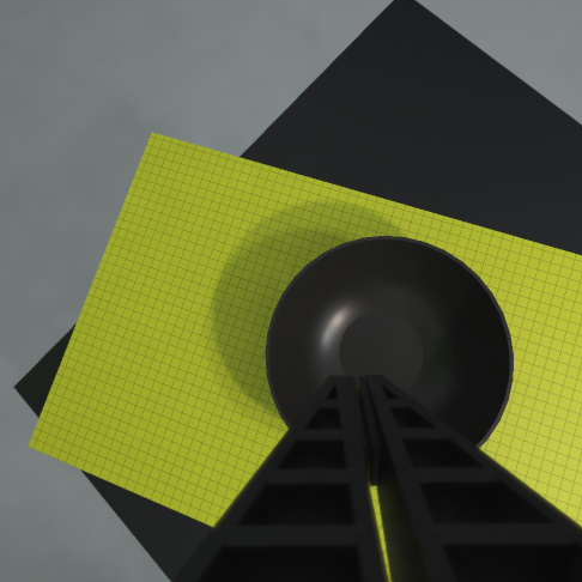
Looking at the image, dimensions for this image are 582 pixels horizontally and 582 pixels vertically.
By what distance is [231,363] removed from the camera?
43.8cm

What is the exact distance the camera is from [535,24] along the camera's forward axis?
4.504 ft

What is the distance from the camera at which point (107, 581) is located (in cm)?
137.7

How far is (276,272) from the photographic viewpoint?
0.442 m

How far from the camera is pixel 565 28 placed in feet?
4.451

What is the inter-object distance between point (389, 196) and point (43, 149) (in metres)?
1.584

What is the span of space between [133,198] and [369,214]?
0.837 ft

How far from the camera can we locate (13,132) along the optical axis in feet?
5.309

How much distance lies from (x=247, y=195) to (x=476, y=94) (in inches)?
10.14

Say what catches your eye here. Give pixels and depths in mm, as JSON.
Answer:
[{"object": "bowl", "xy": [394, 332], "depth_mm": 413}]

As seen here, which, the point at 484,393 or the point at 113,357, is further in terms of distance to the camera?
the point at 113,357

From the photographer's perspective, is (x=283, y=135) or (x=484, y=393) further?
(x=283, y=135)

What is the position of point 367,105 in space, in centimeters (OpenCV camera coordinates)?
(8.0, -19.5, 44.8)

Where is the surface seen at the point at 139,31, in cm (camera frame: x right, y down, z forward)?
(-55.7, -95.5, 159.0)

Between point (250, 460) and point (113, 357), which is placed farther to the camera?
point (113, 357)

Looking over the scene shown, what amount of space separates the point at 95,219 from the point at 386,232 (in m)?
1.358

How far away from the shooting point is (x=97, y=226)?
152.3 cm

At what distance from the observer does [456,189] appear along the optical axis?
1.391ft
